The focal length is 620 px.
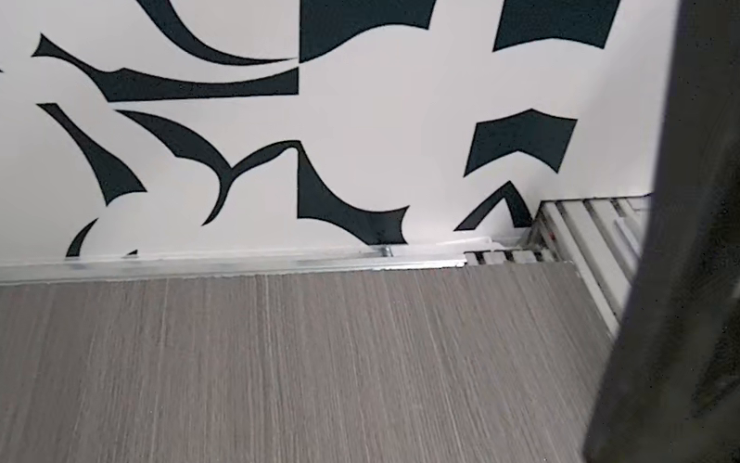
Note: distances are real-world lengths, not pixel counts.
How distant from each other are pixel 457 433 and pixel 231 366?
0.18 meters

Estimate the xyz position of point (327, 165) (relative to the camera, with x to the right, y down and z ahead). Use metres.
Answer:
(-0.043, -0.058, 0.598)

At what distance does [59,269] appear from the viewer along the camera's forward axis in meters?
0.55

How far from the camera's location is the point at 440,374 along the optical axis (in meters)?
0.51

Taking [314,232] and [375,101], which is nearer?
[375,101]

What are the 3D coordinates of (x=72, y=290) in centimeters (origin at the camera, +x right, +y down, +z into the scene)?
(-27.0, 5.0, 53.3)

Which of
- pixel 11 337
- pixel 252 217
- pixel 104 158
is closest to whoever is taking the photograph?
pixel 11 337

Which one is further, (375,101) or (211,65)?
(375,101)

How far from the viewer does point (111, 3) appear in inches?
18.55

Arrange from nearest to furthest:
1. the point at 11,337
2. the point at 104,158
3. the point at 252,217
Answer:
the point at 11,337
the point at 104,158
the point at 252,217

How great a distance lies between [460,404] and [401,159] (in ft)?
0.75

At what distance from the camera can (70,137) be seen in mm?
529

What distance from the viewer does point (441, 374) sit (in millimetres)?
509

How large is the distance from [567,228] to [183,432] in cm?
42.8

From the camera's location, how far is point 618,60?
0.58 meters

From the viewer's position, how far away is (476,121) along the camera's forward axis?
1.965ft

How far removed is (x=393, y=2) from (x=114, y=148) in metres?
0.27

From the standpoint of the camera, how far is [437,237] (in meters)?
0.68

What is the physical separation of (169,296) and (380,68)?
0.865 feet

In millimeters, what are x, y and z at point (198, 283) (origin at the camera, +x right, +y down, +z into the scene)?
(-159, 45, 555)

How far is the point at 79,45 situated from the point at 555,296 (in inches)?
18.02

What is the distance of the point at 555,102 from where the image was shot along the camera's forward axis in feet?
1.97
